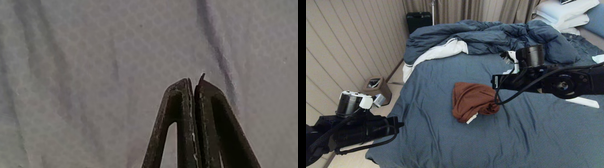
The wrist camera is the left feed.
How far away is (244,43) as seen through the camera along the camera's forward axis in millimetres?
297

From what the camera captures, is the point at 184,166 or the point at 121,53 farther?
the point at 121,53

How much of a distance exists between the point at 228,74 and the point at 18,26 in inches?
6.25

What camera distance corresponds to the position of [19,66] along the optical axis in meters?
0.221

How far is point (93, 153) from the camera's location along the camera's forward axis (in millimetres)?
259

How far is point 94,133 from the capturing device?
0.835 ft

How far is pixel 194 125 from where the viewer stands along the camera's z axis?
0.324 ft

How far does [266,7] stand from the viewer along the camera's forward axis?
0.302 meters

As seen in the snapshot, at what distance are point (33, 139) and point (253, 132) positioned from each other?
187 mm

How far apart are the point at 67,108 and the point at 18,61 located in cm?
4.2

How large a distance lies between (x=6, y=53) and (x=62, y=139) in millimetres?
65

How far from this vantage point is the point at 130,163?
11.17 inches

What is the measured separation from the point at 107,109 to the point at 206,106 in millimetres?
161

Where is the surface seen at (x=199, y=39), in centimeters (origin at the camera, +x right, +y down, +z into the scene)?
(3.7, -3.2, 27.8)

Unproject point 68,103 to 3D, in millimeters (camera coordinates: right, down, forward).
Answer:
(-51, 13, 240)

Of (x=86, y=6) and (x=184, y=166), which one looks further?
(x=86, y=6)

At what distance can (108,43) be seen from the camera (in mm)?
247

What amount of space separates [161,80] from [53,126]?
0.082 m

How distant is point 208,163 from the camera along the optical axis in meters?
0.088

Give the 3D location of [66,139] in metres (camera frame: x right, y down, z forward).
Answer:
(-0.054, 0.037, 0.246)

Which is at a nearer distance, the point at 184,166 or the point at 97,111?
the point at 184,166
